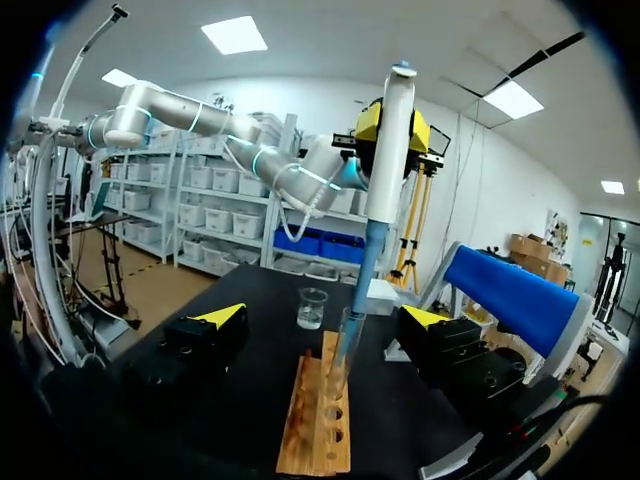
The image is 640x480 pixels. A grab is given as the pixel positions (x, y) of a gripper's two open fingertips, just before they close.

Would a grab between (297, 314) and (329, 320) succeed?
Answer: No

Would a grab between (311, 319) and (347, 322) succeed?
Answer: No

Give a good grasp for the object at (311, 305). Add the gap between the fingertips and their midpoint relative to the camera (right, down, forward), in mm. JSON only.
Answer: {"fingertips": [[295, 307], [326, 313]], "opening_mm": 70, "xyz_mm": [-31, 172, 447]}

